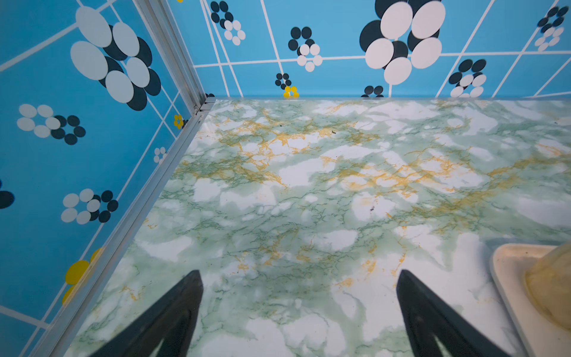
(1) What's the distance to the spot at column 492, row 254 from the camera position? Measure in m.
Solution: 0.220 m
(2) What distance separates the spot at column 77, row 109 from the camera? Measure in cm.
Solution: 27.3 cm
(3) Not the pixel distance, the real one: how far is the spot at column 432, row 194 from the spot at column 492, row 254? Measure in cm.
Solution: 8.8 cm
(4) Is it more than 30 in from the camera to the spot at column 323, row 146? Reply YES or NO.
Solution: NO
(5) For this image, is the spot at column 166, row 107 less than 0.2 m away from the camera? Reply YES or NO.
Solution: NO
